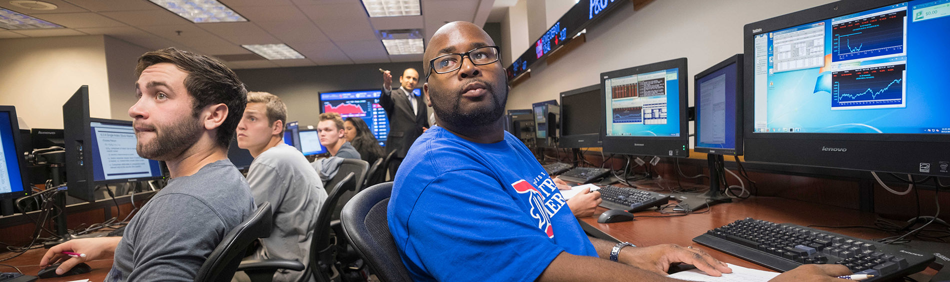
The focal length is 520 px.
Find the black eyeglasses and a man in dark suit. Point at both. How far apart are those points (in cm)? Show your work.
Black eyeglasses: at (458, 57), depth ≈ 101.4 cm
Man in dark suit: at (402, 115), depth ≈ 400.0 cm
Offset in the image plane ≈ 52.9 cm
Depth offset = 400.0 - 101.4 = 298.6 cm
Straight-line distance = √(offset in the image plane² + depth offset²) = √(52.9² + 298.6²) = 303.2 cm
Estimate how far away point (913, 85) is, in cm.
94.5
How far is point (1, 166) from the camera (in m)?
1.51
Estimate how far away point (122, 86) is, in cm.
562.0
